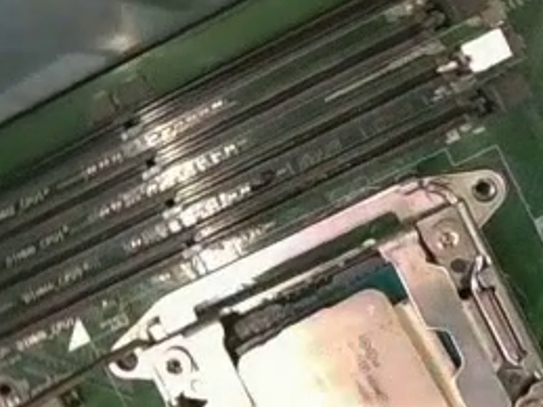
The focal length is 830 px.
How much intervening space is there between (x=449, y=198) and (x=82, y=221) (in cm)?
8.8

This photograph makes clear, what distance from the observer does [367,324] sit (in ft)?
0.63

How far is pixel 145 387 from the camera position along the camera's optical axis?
0.21 metres

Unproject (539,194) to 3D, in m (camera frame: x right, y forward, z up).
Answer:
(0.062, 0.189, 0.002)

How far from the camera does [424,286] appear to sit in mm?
189

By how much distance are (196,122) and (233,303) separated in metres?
0.04

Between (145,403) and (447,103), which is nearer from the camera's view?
(447,103)

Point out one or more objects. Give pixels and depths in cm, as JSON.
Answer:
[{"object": "cpu", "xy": [330, 372], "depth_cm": 19.4}]

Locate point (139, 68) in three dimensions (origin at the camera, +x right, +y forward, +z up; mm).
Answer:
(-31, 195, 32)

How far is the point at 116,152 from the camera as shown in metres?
0.20

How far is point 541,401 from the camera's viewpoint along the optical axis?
0.19 m

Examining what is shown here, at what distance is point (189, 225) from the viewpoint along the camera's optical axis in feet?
0.66

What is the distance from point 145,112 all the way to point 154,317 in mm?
50

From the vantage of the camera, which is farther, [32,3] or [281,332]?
[281,332]

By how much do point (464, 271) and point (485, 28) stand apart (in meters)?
0.06

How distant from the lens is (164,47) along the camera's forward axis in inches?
7.63

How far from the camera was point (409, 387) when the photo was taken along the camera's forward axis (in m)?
0.19

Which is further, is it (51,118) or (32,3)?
(51,118)
